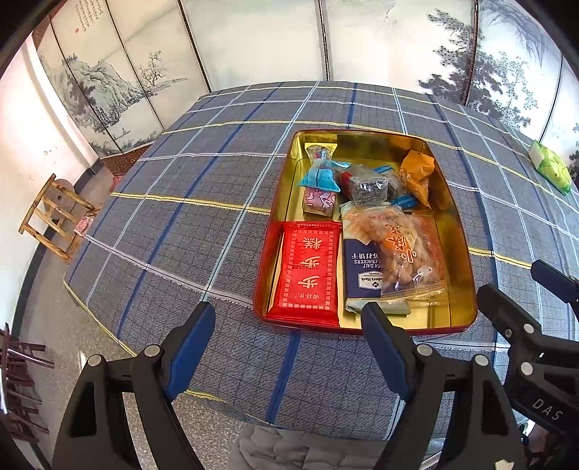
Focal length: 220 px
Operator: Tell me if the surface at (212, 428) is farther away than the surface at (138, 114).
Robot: no
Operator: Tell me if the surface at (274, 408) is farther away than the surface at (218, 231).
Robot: no
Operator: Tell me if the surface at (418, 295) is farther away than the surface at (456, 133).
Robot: no
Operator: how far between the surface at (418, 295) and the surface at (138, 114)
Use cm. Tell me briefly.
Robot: Estimated: 153.4 cm.
